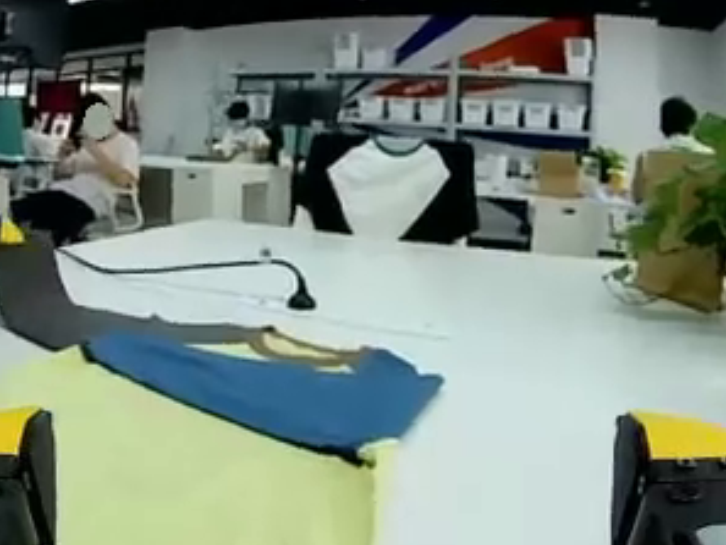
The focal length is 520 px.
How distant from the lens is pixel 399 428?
1.280 ft

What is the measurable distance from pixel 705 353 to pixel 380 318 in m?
0.43

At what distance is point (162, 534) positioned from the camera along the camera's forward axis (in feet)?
0.83

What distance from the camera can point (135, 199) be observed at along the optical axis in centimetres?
271.8

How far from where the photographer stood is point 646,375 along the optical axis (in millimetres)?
496

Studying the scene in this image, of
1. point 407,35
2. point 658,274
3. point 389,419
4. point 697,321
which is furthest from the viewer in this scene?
point 407,35

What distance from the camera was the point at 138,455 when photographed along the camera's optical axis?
1.070ft

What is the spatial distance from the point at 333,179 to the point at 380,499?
1.12 metres

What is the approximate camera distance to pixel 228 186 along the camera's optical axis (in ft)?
12.48

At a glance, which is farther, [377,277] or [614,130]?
[614,130]

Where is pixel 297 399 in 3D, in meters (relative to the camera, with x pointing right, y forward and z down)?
(-0.055, 0.431, 0.110)

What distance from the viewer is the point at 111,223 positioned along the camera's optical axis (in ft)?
8.37

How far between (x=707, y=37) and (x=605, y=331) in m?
5.53

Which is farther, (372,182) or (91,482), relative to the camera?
(372,182)

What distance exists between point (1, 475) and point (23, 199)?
2705mm

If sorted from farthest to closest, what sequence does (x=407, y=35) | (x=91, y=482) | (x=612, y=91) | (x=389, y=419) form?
1. (x=407, y=35)
2. (x=612, y=91)
3. (x=389, y=419)
4. (x=91, y=482)

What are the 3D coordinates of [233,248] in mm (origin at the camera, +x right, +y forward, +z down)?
(-265, 1035, -47)

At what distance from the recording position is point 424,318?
2.237 feet

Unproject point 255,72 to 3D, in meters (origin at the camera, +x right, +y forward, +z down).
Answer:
(-1.203, 5.373, -2.227)

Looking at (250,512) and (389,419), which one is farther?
(389,419)

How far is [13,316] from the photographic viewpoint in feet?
1.60

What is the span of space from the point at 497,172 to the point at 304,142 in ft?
5.55

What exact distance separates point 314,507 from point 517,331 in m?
0.42
